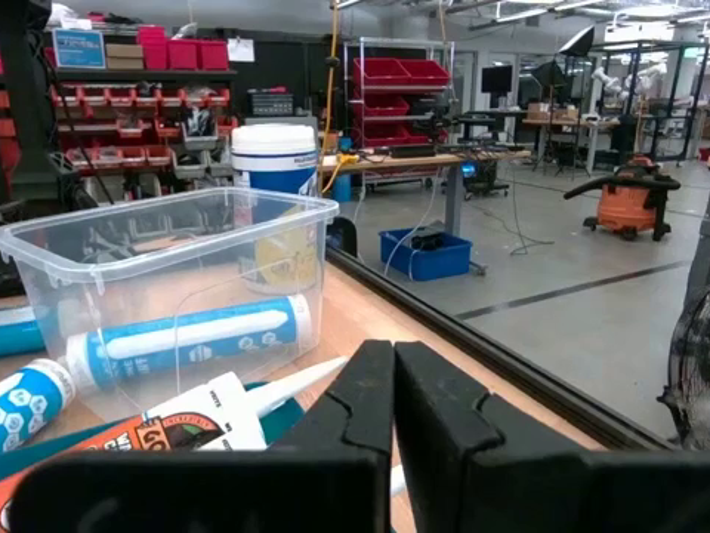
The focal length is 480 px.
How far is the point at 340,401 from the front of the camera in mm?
71

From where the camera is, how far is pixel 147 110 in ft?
6.936

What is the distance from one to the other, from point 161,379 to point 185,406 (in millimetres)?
106

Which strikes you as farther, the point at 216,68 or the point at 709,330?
the point at 216,68

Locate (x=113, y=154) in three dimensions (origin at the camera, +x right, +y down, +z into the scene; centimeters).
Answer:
(-107.5, -49.6, 209.6)

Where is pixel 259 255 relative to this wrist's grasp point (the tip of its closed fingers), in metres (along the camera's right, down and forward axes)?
(-0.087, -0.028, 0.285)

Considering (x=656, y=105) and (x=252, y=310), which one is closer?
(x=252, y=310)

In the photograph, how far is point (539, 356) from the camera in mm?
2054

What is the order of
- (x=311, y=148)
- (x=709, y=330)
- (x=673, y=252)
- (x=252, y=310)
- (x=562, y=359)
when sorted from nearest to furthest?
(x=252, y=310) → (x=311, y=148) → (x=709, y=330) → (x=562, y=359) → (x=673, y=252)

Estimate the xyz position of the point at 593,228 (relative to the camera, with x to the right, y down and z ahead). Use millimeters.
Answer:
(1899, -300, 3845)

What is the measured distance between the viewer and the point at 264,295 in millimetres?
410

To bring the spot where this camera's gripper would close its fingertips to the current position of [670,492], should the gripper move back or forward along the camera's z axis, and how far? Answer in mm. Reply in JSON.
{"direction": "back", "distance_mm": 73}

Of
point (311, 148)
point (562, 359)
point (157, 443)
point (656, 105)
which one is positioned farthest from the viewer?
point (656, 105)

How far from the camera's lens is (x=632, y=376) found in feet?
6.203

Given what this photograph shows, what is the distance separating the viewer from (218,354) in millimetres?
383

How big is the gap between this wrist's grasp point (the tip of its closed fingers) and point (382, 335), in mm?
410

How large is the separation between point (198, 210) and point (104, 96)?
1.863 metres

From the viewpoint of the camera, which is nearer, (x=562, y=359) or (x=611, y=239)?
(x=562, y=359)

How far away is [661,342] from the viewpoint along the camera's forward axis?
2141 millimetres

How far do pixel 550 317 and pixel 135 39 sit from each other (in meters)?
2.295

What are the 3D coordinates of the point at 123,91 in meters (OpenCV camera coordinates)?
(-1.001, -0.757, 2.039)

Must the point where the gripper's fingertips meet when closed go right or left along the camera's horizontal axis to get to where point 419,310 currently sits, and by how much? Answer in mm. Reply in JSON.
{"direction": "right", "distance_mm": 65}

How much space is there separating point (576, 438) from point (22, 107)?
68.5cm

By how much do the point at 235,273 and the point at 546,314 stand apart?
2310mm

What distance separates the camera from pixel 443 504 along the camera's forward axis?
0.070 m

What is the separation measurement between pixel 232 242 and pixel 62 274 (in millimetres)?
113

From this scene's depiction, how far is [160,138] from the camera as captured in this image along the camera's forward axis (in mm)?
2160
